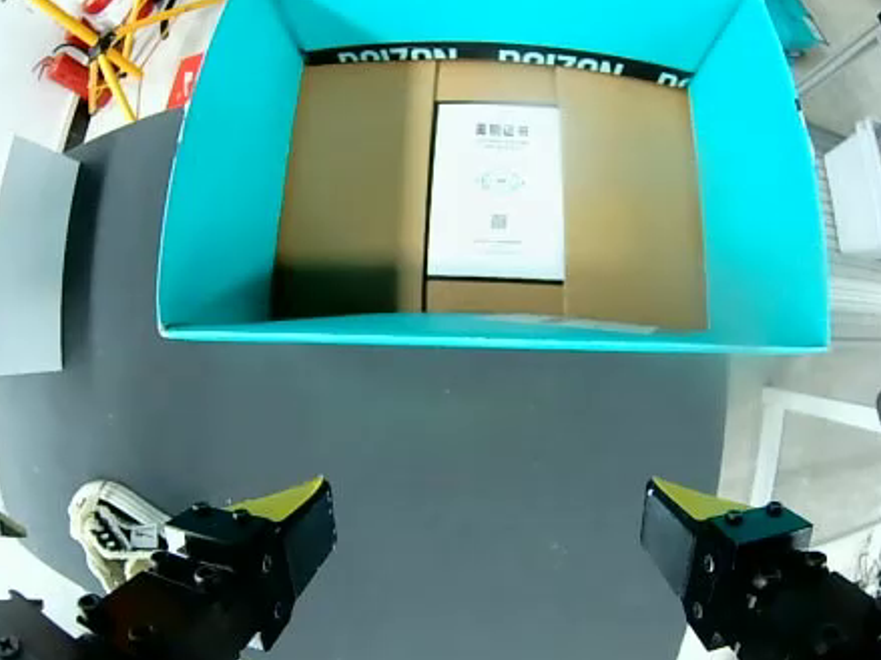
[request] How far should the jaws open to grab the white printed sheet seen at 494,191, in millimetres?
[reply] 115 millimetres
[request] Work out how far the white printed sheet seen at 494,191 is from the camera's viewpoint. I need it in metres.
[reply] 0.349 metres
